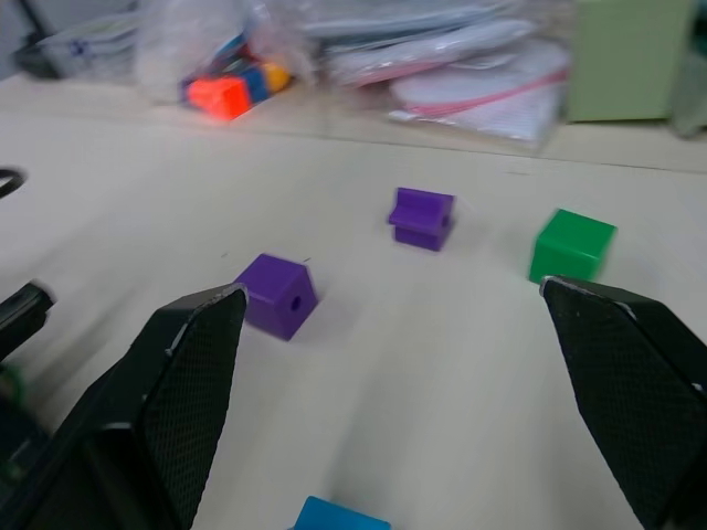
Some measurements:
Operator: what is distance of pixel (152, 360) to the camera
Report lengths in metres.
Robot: 0.063
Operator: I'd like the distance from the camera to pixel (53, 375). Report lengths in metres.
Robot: 0.220
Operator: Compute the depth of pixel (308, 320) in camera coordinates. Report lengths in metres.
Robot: 0.222
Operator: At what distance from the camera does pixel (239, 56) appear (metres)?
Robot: 0.427
